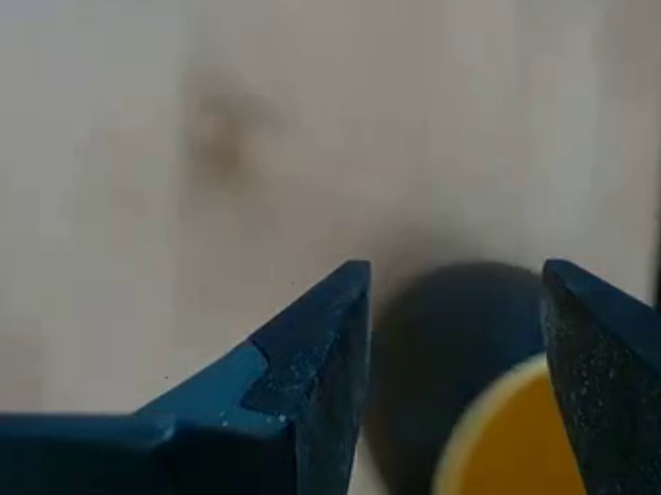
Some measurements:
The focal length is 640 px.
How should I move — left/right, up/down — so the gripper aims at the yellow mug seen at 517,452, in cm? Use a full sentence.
The gripper is lined up with the yellow mug seen at 517,452 once it moves 2.8 centimeters to the right and 9.3 centimeters down.
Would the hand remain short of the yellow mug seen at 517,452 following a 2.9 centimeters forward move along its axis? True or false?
True.
